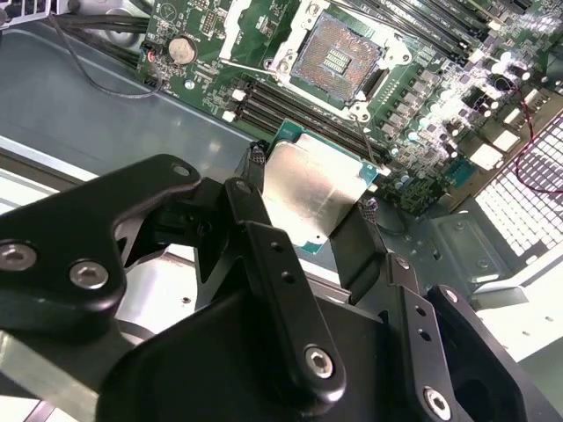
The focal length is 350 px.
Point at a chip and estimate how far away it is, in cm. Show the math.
Location: (337, 59)
Opposite edges: (306, 43), (368, 75)
Size in pixels = √((368 − 306)² + (75 − 43)²) = 70 px
Physical size ≈ 5.7 cm
Distance = focal length × physical size ÷ size in pixels = 350 × 5.7 ÷ 70 = 28.5 cm
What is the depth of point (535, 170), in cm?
26.4
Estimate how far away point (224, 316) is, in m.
0.073
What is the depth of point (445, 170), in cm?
33.4
